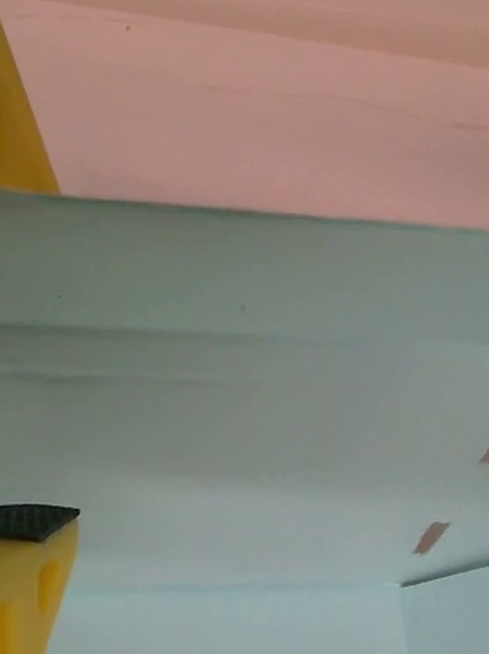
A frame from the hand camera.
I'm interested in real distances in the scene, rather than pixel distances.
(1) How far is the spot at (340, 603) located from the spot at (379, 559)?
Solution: 0.8 inches
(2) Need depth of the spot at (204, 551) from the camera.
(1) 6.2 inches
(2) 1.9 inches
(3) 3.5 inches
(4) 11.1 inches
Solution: 1
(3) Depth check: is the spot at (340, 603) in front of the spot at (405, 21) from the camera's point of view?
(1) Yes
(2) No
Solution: 1
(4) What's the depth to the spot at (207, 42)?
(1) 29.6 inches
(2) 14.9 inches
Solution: 2
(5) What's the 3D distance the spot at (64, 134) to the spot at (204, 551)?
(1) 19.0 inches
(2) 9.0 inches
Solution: 2
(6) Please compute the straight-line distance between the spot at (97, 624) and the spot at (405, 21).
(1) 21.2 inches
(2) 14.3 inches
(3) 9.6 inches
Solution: 2
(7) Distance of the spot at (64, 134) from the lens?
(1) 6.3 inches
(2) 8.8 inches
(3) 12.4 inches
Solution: 3
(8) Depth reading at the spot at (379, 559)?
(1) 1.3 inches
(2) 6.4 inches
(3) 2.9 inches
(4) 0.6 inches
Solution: 2
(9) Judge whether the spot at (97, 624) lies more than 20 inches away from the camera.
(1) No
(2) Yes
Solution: 1
